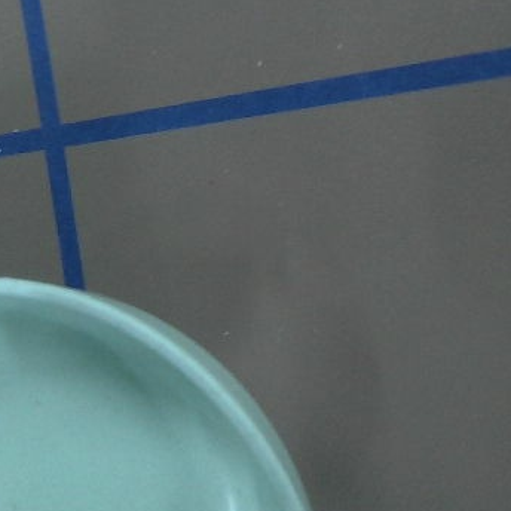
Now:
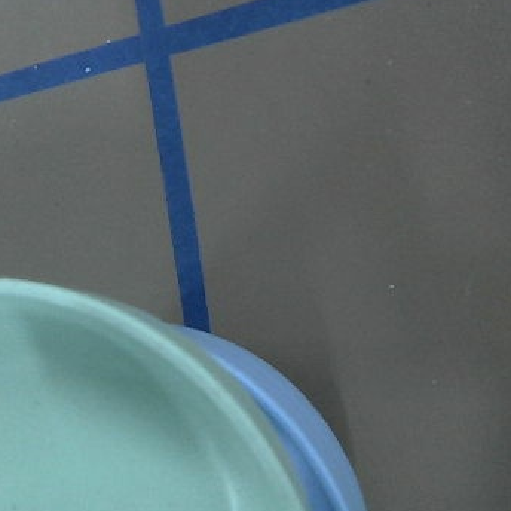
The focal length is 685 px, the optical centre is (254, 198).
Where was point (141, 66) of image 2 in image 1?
[42, 152]
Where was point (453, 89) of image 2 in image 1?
[269, 195]
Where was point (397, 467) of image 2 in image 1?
hidden
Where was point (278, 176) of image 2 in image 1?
[145, 246]
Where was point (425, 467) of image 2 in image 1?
hidden
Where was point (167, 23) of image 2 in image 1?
[62, 121]
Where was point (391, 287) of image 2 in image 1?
[224, 333]
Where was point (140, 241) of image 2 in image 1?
hidden
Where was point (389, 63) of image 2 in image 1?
[226, 171]
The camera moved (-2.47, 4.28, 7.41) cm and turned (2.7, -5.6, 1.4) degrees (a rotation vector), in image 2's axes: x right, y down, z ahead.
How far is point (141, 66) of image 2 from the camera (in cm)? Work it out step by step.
In image 1: (42, 152)
Lens distortion: small
With the camera's turn undone = (42, 152) rotated by (-2.7, 5.6, -1.4) degrees = (113, 189)
Parallax in y = 189 - 66 = 123 px
Pixels from centre = 189 - 198 = -9 px
Depth = (focal length * move down - pixels from centre * move ahead) / parallax = (685 * 4.28 - (-9) * 7.41) / 123 = (2931.8 - (-66.69)) / 123 = 2998.49 / 123 = 24.4 cm
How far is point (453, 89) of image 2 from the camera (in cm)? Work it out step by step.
In image 1: (269, 195)
Lens distortion: small
With the camera's turn undone = (269, 195) rotated by (-2.7, 5.6, -1.4) degrees = (337, 226)
Parallax in y = 226 - 89 = 137 px
Pixels from centre = 226 - 198 = 28 px
Depth = (focal length * move down - pixels from centre * move ahead) / parallax = (685 * 4.28 - 28 * 7.41) / 137 = (2931.8 - 207.48) / 137 = 2724.32 / 137 = 19.9 cm
